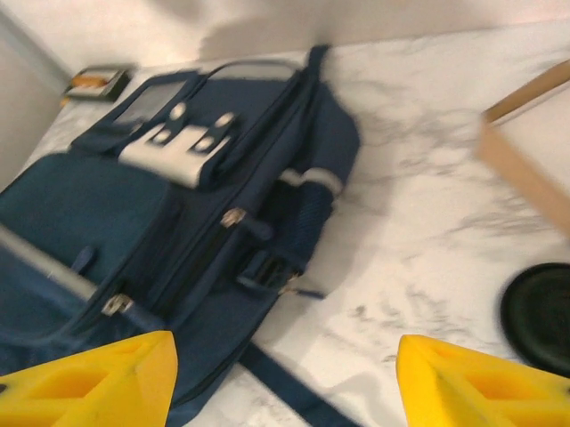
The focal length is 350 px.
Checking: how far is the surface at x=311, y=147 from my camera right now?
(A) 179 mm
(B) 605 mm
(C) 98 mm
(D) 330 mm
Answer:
D
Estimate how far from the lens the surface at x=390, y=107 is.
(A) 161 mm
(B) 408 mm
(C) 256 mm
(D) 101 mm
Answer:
B
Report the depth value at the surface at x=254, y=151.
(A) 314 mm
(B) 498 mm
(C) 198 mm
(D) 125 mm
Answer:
A
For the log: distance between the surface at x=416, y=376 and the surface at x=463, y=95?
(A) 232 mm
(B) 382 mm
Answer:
B
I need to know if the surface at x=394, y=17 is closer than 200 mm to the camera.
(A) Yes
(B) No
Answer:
B
